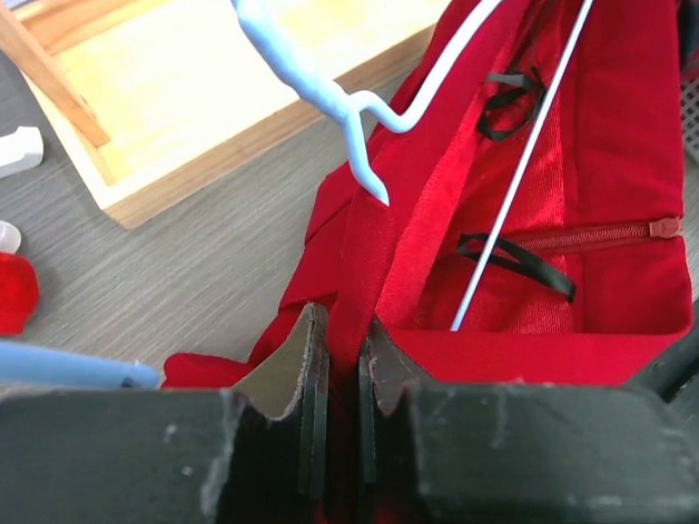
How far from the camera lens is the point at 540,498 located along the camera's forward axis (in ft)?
0.10

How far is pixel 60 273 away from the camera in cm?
39.8

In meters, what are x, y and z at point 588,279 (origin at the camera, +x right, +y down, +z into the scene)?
(0.137, 0.010, 0.249)

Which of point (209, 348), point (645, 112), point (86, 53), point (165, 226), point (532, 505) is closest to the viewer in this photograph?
point (532, 505)

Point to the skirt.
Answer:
(596, 162)

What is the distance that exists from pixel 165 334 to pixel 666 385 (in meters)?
0.46

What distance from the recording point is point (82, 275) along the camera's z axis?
0.40 metres

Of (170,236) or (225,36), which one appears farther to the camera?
(225,36)

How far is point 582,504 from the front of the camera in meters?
0.03

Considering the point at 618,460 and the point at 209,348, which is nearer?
the point at 618,460

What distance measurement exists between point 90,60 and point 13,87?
82mm

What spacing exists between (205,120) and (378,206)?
385mm

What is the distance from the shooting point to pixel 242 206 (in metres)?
0.42

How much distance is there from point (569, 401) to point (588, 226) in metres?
0.25

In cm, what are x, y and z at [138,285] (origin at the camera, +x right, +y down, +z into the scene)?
(-19.2, 2.1, 39.7)

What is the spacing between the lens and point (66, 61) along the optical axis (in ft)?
1.50

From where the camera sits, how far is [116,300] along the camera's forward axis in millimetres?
392

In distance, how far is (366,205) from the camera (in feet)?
0.38
